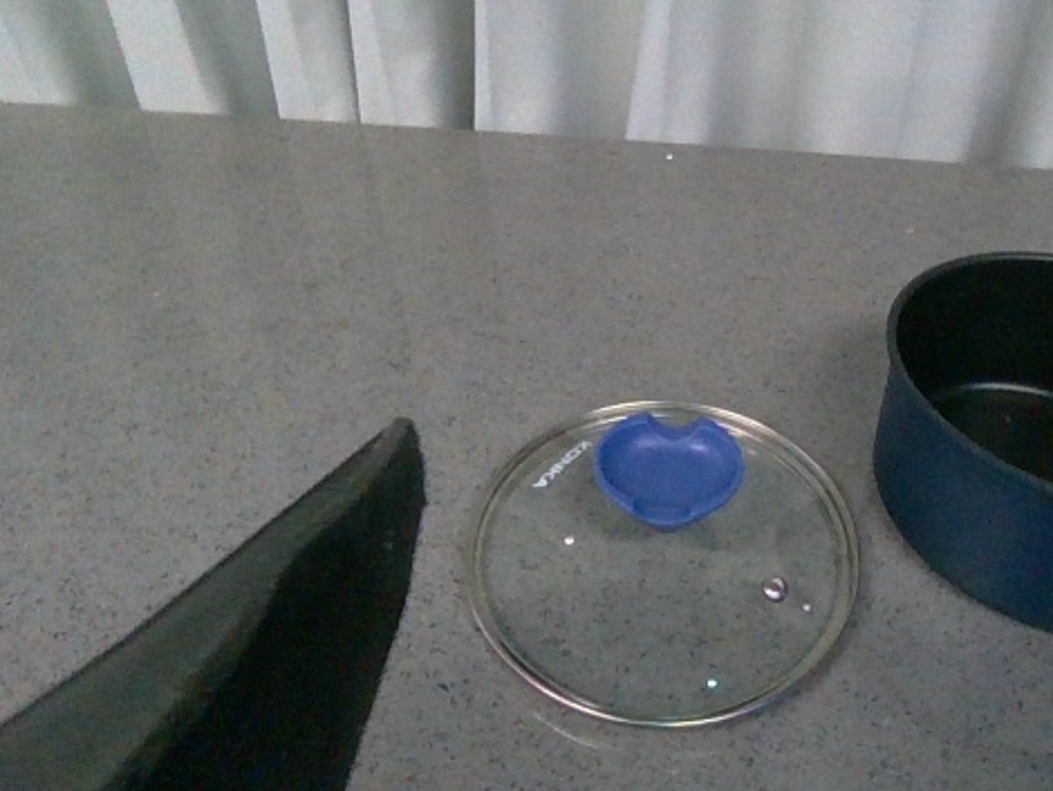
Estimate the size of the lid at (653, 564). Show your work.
Physical span ≈ 16.5 cm
Edges: (471, 564), (856, 564)
Span in the image = 856 − 471 = 385 px
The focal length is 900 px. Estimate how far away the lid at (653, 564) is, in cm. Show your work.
Distance from the camera = focal length × physical span ÷ span in the image = 900 × 16.5 ÷ 385 = 38.6 cm
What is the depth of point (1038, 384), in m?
0.480
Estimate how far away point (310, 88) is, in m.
0.742
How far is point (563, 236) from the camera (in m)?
0.623
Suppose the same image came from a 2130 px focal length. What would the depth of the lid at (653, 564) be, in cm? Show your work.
Distance from the camera = focal length × physical span ÷ span in the image = 2130 × 16.5 ÷ 385 = 91.3 cm
